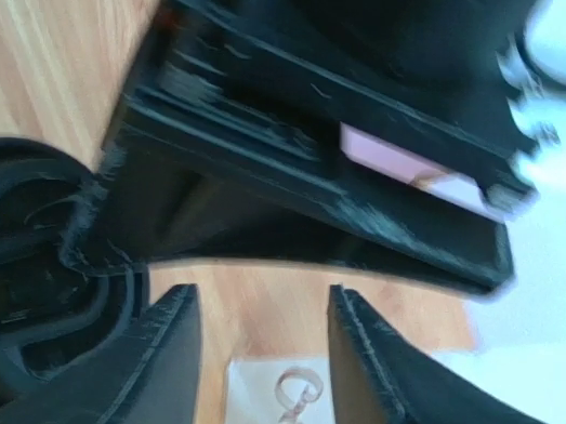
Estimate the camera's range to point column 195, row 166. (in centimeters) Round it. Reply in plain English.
The distance from the camera to point column 195, row 166 is 15 centimeters.
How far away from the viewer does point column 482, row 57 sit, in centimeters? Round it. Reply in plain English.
The camera is separated from point column 482, row 57 by 15 centimeters.
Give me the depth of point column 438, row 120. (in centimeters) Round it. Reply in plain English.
In camera coordinates, point column 438, row 120 has a depth of 15 centimeters.
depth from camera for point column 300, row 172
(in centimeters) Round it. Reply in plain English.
Along the camera's viewing axis, point column 300, row 172 is 15 centimeters out.
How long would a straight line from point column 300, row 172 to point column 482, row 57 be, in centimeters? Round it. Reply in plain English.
Straight-line distance, point column 300, row 172 to point column 482, row 57: 5 centimeters.
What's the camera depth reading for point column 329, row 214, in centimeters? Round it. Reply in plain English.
Point column 329, row 214 is at a depth of 15 centimeters.
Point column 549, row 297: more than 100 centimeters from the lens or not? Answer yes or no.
No.
